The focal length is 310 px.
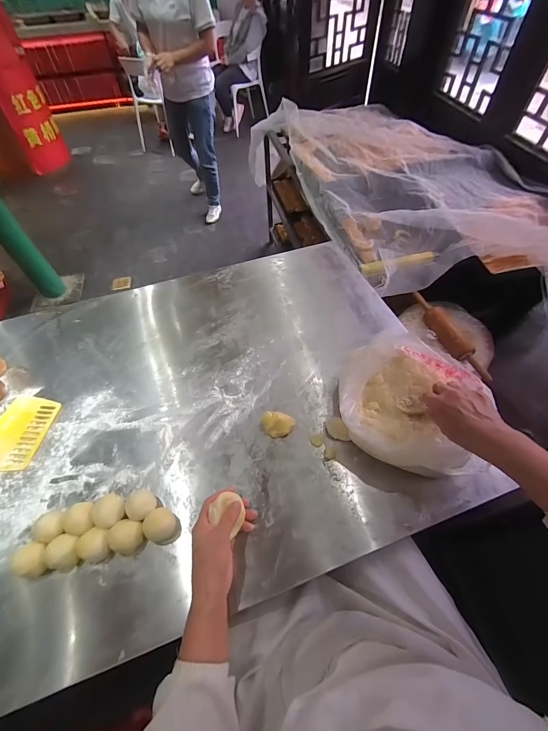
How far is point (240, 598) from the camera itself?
1.542 ft

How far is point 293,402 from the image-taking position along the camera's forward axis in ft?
2.159

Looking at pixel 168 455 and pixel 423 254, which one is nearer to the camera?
pixel 168 455

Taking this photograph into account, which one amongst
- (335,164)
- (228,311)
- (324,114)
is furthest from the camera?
(324,114)

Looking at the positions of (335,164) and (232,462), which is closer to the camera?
(232,462)

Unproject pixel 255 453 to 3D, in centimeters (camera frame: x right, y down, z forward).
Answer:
(-3.7, 17.1, 59.4)

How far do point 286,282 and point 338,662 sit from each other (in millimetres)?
762

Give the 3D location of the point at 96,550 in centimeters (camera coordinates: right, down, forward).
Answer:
(-27.6, 28.7, 47.6)

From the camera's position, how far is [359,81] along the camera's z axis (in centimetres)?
194.8

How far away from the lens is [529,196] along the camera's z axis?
1065 mm

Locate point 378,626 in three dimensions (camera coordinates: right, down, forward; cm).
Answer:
(15.6, 38.8, 45.7)

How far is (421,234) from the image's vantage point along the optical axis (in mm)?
908

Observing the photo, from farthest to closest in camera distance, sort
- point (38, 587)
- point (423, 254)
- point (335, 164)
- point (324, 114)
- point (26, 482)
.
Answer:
point (324, 114), point (335, 164), point (423, 254), point (26, 482), point (38, 587)

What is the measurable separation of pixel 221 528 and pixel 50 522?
0.289 meters

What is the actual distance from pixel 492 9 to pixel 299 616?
2004 millimetres

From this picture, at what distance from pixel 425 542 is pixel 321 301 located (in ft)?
2.216

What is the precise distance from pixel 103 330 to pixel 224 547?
61.1cm

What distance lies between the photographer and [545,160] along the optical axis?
103.3cm

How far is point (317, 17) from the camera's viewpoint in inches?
59.73

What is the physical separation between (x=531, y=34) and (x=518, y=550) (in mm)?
1574

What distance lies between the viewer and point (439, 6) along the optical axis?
4.454 feet

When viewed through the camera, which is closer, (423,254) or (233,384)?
(233,384)

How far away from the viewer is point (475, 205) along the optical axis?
1046 millimetres
